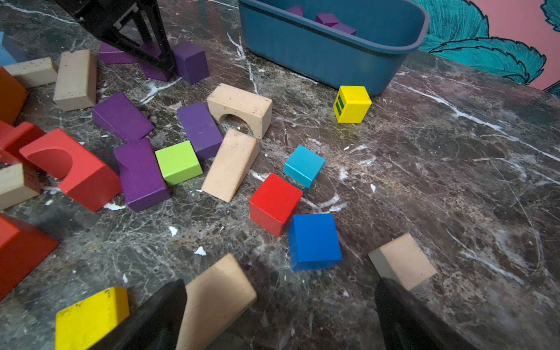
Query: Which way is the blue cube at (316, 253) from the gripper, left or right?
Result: right
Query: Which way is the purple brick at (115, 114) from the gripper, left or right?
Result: left
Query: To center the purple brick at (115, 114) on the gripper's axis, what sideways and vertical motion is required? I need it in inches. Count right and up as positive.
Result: (-6.1, 2.2)
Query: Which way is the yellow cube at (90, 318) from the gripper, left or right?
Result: left
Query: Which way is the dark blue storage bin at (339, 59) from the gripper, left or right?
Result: right
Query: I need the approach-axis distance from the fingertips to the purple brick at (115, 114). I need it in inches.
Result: 5.1
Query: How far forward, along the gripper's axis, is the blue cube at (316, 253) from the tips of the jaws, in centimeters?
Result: 3.1
